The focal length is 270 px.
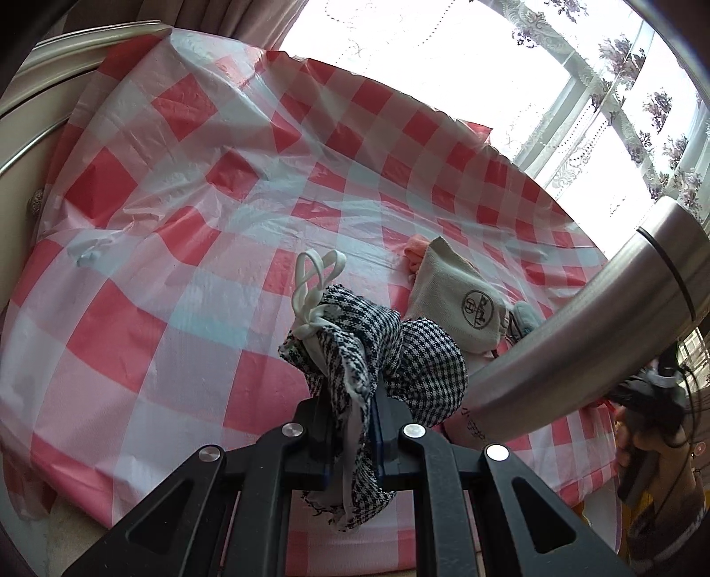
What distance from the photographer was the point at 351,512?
3.09 inches

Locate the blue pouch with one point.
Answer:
(528, 318)

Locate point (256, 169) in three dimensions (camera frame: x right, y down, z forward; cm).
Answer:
(-11.4, -16.6, 28.9)

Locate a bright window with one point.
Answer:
[577,89]

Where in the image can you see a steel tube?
(599, 329)

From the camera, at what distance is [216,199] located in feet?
0.791

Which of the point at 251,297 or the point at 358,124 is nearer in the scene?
the point at 251,297

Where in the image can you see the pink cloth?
[417,249]

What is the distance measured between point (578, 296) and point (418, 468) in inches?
5.20

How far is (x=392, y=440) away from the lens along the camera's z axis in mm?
72

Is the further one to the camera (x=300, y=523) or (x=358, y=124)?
(x=358, y=124)

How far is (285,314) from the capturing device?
0.201 meters

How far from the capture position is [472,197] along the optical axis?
19.77 inches

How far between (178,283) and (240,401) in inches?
3.89

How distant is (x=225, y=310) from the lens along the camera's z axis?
0.181m

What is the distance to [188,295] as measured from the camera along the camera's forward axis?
0.173 m

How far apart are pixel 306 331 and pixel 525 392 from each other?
0.130 meters

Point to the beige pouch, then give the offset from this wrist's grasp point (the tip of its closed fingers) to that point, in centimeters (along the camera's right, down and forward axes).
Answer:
[462, 302], offset (9.6, -3.8, 9.2)

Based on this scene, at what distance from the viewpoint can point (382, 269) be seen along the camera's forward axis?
0.928ft

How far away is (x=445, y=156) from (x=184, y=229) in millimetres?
483

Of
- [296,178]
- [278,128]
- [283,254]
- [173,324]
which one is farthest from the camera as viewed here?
[296,178]

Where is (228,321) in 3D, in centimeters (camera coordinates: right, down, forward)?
(-8.5, 1.0, 17.8)

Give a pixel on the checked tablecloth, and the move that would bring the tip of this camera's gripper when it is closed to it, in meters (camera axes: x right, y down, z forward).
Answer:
[147,266], offset (-0.145, -0.063, 0.025)
